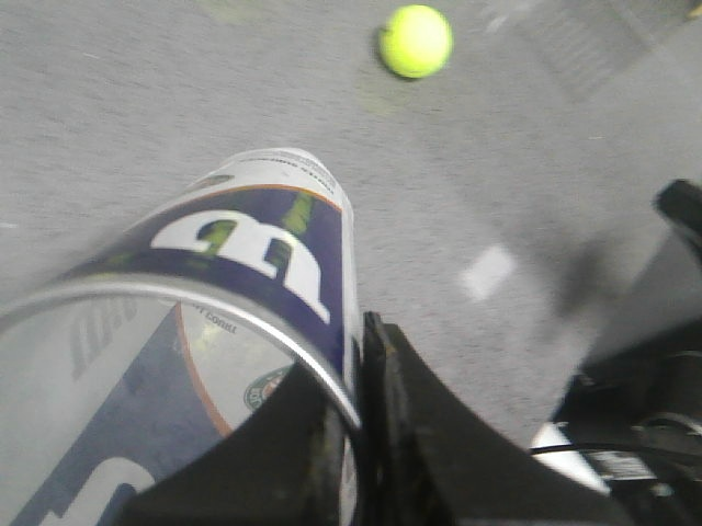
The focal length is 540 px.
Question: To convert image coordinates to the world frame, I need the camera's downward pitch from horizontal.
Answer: 55 deg

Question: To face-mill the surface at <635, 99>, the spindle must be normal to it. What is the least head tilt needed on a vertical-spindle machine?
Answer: 0 deg

